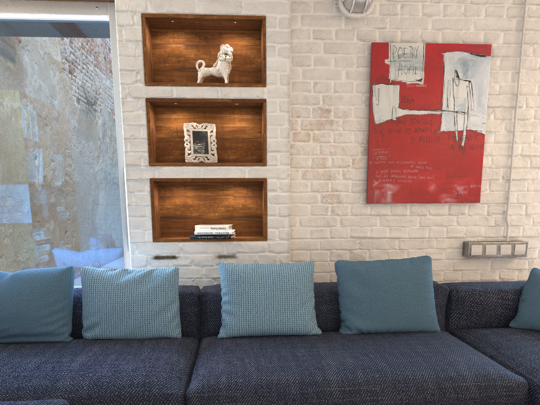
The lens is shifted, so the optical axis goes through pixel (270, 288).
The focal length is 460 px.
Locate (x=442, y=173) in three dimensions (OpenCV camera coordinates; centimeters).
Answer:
(110, -73, 292)

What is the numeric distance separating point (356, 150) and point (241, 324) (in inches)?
53.6

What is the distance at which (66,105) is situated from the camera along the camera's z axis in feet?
9.27

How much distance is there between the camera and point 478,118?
2.88 metres

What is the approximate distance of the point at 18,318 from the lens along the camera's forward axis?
232 centimetres

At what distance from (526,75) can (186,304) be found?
2.54 m

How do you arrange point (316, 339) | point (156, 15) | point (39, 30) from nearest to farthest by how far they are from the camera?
point (316, 339), point (156, 15), point (39, 30)

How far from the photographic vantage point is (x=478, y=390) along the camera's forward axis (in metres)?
1.89

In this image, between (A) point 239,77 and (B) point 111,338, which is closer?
(B) point 111,338

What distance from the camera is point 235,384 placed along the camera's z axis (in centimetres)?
186

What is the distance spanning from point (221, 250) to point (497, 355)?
1602mm

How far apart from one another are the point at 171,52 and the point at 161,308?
1535 millimetres

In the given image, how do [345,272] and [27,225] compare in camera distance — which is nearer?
[345,272]

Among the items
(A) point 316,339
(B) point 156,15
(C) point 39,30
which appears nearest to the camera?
(A) point 316,339

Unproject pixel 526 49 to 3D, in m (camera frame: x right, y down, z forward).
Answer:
(1.59, -1.48, 2.85)

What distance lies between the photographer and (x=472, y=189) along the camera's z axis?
116 inches

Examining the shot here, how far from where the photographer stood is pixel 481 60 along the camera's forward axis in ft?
9.24

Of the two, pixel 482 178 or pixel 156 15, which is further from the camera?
pixel 482 178

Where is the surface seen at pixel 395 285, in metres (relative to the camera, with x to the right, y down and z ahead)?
(0.67, -0.01, 2.45)

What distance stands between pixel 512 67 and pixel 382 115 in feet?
2.88

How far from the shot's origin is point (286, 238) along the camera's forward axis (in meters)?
2.79

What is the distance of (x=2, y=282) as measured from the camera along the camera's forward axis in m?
2.38

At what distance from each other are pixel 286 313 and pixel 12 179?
1946 mm
